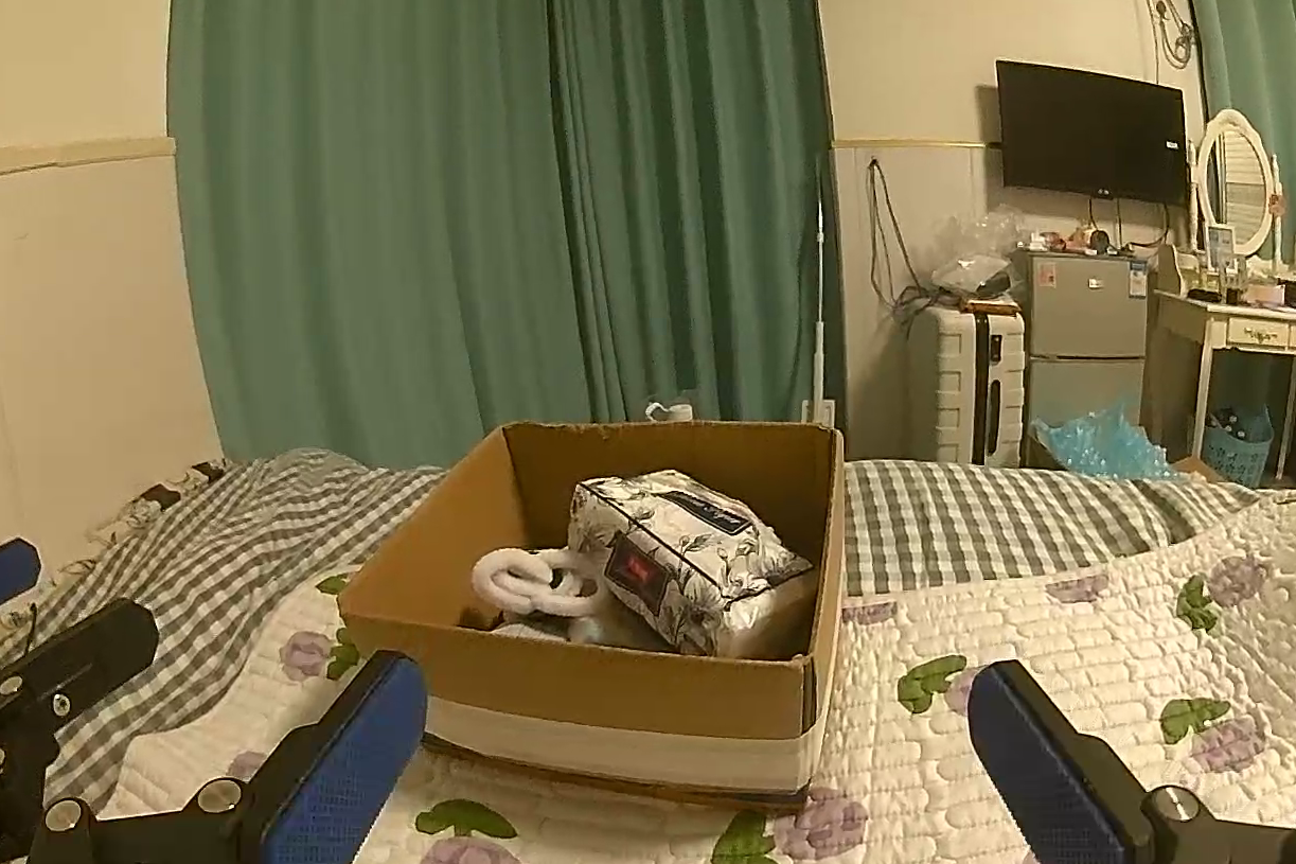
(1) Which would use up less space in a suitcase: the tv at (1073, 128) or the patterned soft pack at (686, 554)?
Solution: the patterned soft pack
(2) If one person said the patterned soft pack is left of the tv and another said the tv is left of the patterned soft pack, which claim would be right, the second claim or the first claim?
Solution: the first claim
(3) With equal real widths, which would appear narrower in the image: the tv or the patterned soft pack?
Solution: the tv
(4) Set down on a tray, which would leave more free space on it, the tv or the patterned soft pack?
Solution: the patterned soft pack
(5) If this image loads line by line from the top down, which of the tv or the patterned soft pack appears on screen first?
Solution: the tv
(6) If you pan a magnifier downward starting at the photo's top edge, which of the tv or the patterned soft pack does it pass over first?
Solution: the tv
